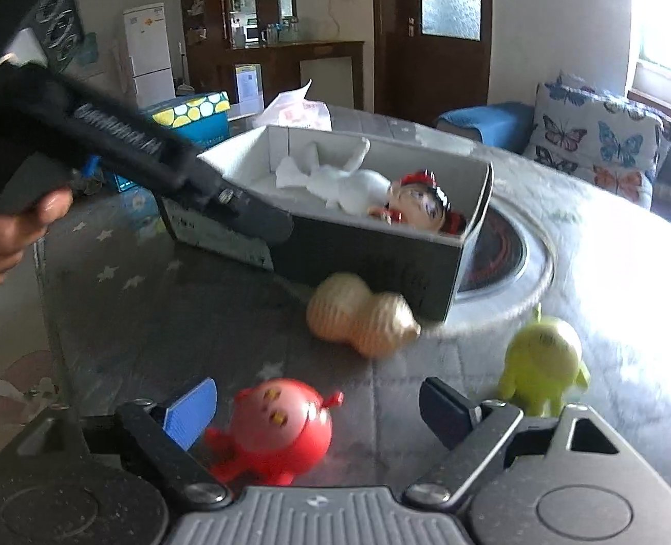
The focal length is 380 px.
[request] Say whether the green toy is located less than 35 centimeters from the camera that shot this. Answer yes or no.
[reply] yes
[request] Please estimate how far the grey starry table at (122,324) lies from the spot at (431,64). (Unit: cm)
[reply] 255.3 centimeters
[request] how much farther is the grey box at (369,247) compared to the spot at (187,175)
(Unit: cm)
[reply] 12.9 centimeters
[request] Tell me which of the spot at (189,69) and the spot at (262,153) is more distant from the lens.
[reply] the spot at (189,69)
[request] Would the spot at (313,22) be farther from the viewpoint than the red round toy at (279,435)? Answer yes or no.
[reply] yes
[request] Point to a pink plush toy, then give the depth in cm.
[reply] I can't answer that: there isn't a pink plush toy in the photo.
